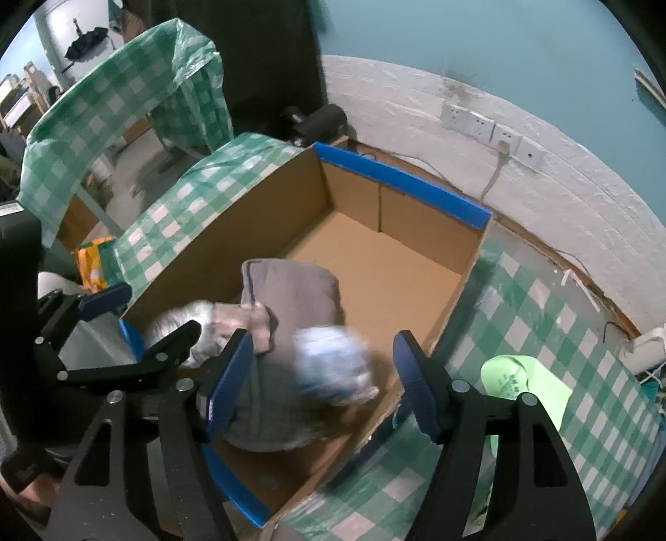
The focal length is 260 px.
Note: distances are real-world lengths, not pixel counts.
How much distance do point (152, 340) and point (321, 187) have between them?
287 mm

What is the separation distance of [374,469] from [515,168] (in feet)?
2.696

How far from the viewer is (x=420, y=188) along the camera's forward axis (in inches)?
9.17

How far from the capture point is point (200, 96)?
44.3 cm

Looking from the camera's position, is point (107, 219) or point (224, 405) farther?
point (107, 219)

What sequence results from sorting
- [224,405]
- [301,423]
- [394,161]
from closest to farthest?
[224,405] → [301,423] → [394,161]

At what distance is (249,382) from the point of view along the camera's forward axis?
0.628 feet

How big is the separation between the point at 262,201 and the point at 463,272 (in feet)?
0.821

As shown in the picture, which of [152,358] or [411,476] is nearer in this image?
[152,358]

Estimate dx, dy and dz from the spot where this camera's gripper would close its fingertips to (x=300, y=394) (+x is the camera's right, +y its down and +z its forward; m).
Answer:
(-0.018, 0.062, 0.057)

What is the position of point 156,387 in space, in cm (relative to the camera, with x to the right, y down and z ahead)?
(-7.9, 5.6, 9.4)

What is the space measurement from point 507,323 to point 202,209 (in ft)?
1.679

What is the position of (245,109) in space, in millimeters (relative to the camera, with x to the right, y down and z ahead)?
(-255, -530, 704)

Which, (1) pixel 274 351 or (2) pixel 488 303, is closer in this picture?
(1) pixel 274 351

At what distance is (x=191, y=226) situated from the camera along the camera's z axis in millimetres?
418

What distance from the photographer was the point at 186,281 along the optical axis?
248 millimetres

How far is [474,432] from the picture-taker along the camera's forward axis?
51 mm

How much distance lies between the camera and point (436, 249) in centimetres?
28.0

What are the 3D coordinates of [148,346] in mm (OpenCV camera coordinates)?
(-173, 76, 206)

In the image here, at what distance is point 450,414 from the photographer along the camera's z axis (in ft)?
0.208

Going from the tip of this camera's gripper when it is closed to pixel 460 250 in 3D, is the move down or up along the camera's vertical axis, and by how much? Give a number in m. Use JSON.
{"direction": "up", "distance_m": 0.057}

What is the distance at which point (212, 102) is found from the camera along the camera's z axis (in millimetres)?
474

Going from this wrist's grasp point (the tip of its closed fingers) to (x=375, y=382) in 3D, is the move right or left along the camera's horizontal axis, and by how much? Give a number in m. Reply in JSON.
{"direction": "right", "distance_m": 0.053}

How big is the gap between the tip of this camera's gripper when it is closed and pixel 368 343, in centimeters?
15.4

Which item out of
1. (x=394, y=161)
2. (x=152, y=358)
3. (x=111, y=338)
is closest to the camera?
(x=152, y=358)

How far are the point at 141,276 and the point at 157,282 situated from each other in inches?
8.33

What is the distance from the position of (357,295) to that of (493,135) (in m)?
0.672
